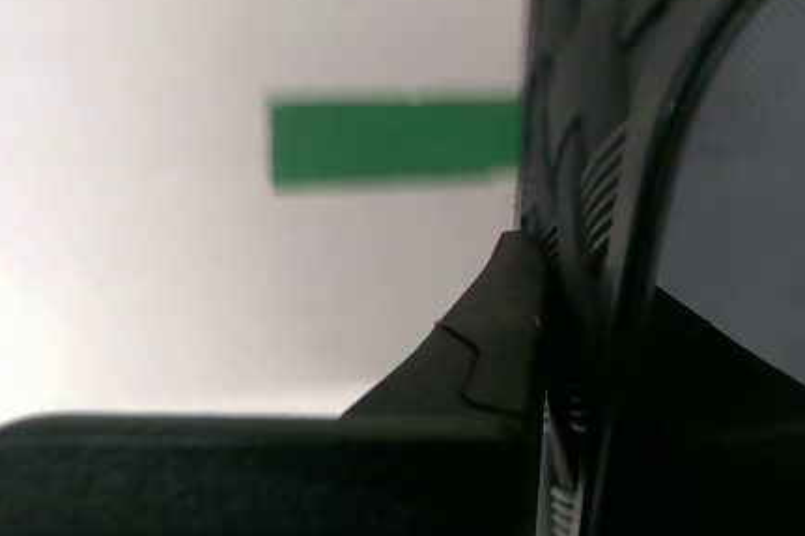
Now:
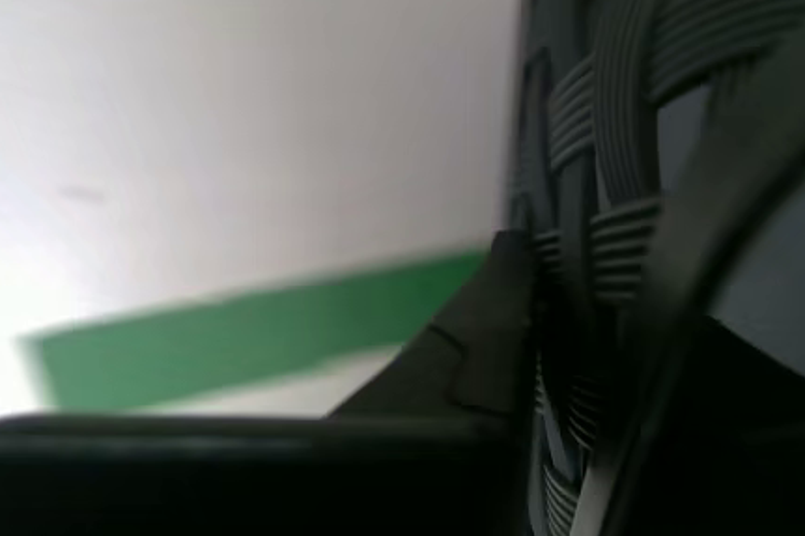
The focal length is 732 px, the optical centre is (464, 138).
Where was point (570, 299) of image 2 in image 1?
on the gripper
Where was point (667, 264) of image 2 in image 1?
on the gripper
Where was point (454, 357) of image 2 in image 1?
on the gripper
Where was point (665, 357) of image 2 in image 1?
on the gripper
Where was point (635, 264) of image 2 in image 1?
on the gripper
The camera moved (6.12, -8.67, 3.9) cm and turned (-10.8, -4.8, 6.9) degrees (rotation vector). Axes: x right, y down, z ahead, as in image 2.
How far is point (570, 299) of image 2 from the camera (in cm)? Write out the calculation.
Same point in image 1: it moves with the camera, so can't triangulate
Depth by eye ≈ 9.0 cm
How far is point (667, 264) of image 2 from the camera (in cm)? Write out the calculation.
Same point in image 1: it moves with the camera, so can't triangulate
Depth by eye ≈ 7.5 cm
